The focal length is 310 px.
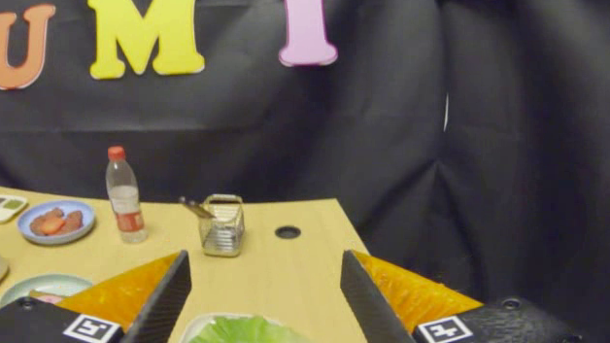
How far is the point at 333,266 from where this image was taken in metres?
0.556

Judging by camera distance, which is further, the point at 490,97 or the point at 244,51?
the point at 244,51

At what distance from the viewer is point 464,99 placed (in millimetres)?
750

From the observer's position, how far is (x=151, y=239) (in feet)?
1.980

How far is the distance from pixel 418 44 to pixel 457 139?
32.7cm

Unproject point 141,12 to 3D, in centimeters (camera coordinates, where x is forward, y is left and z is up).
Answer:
(68.1, 46.0, 49.9)

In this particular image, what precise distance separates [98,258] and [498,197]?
907 mm

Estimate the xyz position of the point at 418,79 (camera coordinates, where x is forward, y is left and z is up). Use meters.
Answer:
(0.814, -0.329, 0.285)

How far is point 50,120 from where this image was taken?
72.7 centimetres

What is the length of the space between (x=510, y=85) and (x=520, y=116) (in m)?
0.085

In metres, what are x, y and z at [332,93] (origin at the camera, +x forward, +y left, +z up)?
(0.858, -0.081, 0.248)

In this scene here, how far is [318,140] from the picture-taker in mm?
909

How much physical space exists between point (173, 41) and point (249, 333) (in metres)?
0.811

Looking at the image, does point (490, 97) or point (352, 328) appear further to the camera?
point (490, 97)

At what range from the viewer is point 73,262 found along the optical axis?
46.5 centimetres

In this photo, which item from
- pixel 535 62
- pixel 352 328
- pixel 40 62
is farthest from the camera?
pixel 40 62

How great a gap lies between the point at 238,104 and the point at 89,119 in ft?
1.517

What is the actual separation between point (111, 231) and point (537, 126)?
988 mm

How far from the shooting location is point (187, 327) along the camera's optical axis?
0.375 metres

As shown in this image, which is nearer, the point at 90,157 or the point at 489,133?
the point at 489,133

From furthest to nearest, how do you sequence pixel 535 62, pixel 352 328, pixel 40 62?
pixel 40 62
pixel 535 62
pixel 352 328

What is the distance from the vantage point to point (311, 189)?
3.170 ft

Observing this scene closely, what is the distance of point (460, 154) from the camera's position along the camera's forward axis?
798 millimetres
